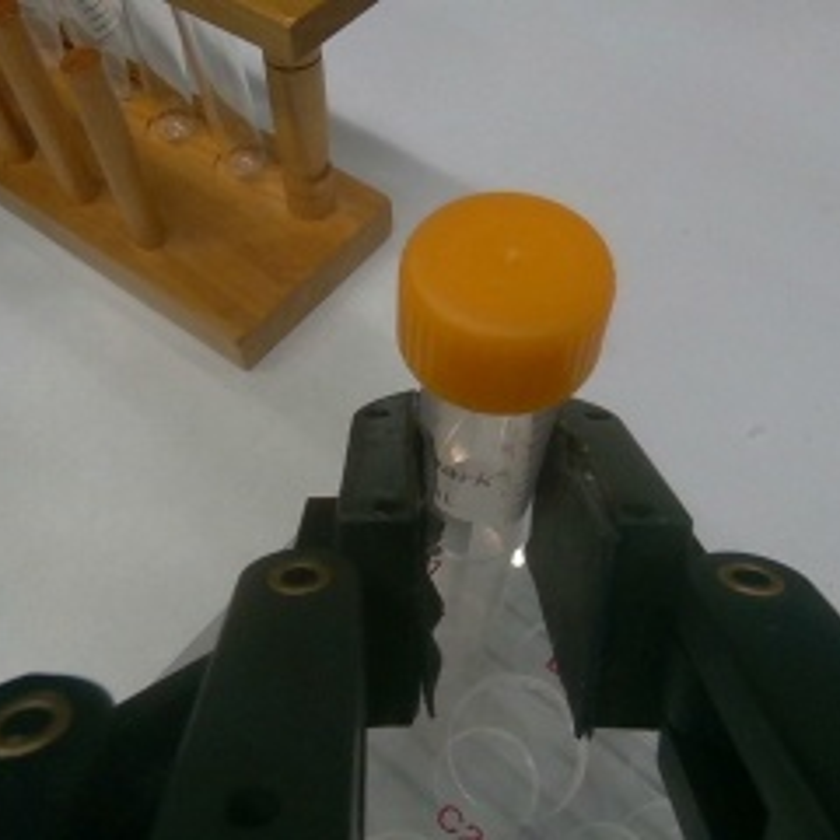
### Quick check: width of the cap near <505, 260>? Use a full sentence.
The width of the cap near <505, 260> is 0.016 meters.

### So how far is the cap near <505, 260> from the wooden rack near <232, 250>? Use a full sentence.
The cap near <505, 260> and the wooden rack near <232, 250> are 0.170 meters apart.

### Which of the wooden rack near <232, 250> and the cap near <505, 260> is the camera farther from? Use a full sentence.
Depth comparison of the wooden rack near <232, 250> and the cap near <505, 260>: the farther is the wooden rack.

